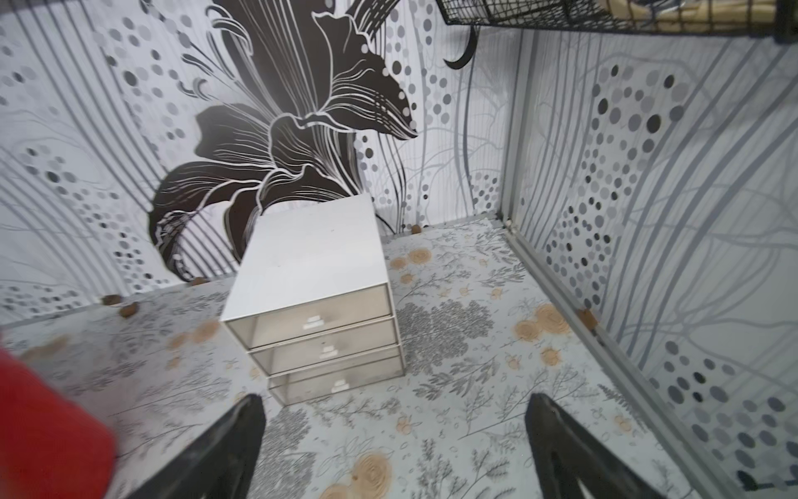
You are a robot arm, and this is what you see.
Measured at the fingertips, my distance to the white drawer box @ (311, 277) is 7.9 inches.
